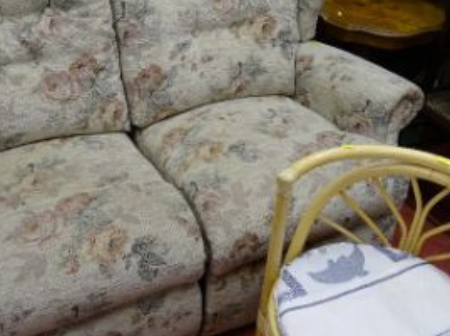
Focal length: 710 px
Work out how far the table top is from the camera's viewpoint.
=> ~221cm
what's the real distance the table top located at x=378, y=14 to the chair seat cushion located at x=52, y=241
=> ~132cm
